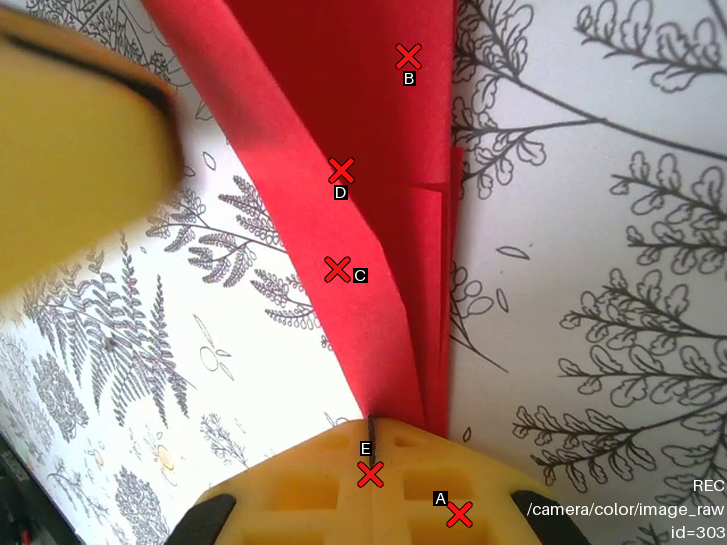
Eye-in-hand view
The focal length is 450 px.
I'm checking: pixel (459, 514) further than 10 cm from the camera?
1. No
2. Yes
1.
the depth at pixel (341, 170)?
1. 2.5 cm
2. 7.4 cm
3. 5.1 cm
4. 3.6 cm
2.
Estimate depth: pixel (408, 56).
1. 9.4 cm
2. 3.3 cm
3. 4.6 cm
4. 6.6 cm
4.
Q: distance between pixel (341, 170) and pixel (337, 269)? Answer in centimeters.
1.9 cm
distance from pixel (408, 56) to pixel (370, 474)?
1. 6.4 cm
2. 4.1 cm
1.
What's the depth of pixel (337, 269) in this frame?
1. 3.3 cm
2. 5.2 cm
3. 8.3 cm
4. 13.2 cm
3.
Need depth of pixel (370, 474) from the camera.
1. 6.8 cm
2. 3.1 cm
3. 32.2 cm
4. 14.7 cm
1.
